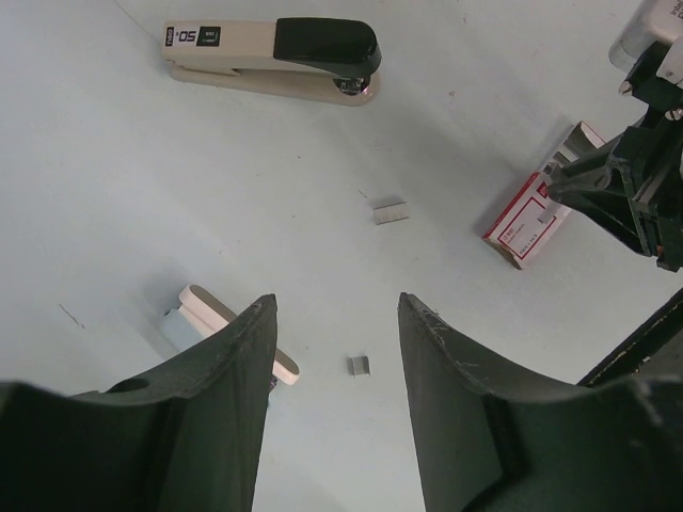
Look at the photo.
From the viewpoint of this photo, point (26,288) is 0.305 metres away.
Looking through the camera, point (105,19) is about 0.303 metres away.
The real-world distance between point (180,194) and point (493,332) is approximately 0.265 metres.
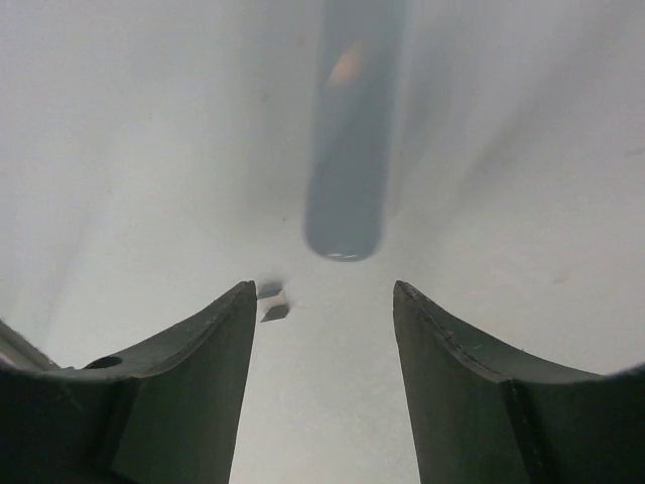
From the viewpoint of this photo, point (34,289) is 0.230 metres away.
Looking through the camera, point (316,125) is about 0.172 metres away.
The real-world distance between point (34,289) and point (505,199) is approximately 0.260 metres.
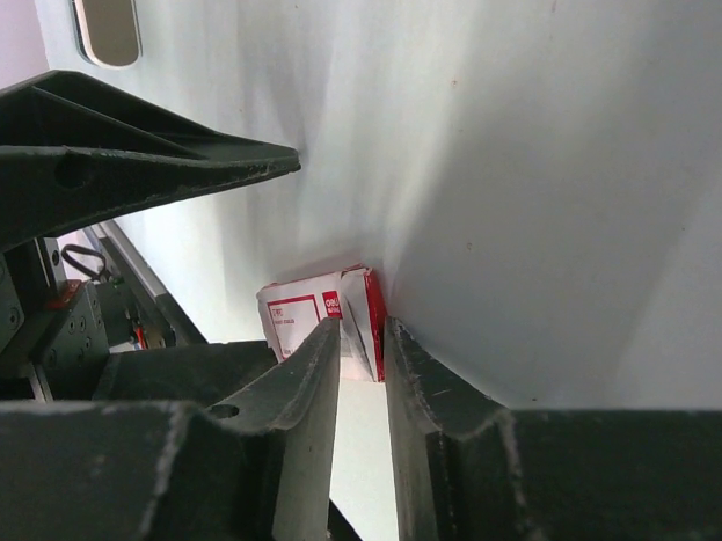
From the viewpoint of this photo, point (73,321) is 0.153 metres away.
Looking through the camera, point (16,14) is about 0.515 metres away.
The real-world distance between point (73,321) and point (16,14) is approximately 0.557 metres.
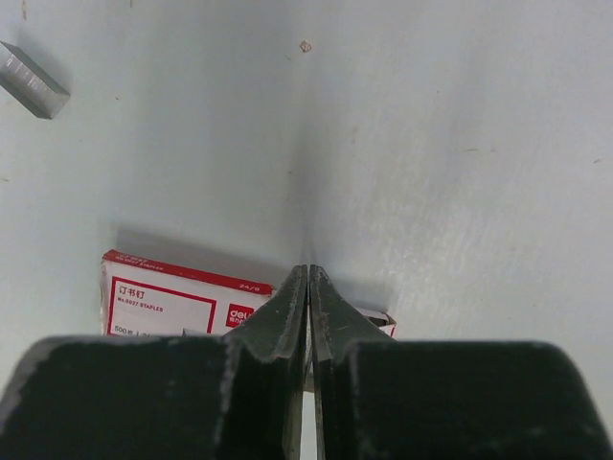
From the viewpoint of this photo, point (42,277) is 0.159 metres away.
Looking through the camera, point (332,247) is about 0.153 metres away.
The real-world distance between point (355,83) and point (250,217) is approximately 0.065 metres.
